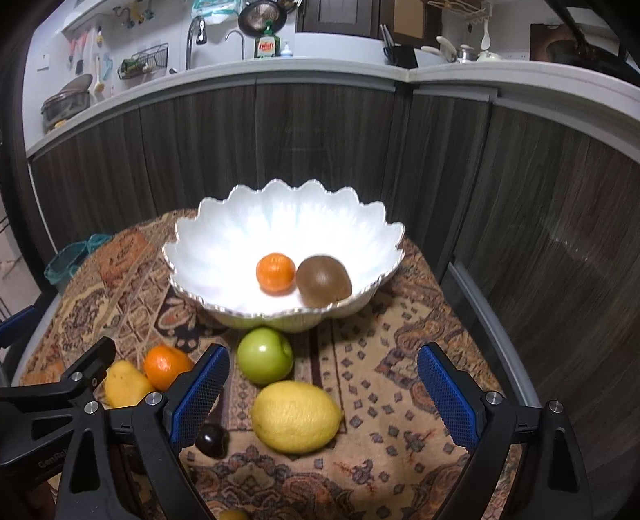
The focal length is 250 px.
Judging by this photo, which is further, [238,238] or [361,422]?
[238,238]

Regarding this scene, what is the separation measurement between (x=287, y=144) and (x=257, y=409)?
70.2 cm

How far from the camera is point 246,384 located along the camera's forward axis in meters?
0.196

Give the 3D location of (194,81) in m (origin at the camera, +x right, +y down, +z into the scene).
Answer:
(-0.365, -0.527, 0.533)

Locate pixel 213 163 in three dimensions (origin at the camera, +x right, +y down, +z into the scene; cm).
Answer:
(-33.2, -30.5, 69.8)

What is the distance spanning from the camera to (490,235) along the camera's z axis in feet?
1.140

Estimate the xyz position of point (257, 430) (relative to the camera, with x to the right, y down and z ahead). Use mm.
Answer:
(-42, 111, 135)

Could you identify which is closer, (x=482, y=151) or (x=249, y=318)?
(x=249, y=318)

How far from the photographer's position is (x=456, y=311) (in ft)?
1.466

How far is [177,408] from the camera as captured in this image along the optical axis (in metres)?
0.062

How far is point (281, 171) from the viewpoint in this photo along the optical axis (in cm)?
73.7

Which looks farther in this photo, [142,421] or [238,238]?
[238,238]

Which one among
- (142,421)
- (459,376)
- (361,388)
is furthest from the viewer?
(361,388)

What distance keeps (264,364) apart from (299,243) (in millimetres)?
219

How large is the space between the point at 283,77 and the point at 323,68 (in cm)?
11.5

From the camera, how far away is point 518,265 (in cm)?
27.9

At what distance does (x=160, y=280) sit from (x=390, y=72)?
0.735m

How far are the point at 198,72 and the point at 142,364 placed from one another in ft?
2.389

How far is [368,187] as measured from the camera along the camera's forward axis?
78.0 cm

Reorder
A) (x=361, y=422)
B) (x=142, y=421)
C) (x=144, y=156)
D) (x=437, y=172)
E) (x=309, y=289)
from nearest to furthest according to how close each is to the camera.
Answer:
(x=142, y=421) < (x=361, y=422) < (x=309, y=289) < (x=437, y=172) < (x=144, y=156)

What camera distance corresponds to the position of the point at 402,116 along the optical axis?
2.101 feet

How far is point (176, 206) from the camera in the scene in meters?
0.770

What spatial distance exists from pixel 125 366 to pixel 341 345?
21.3 centimetres
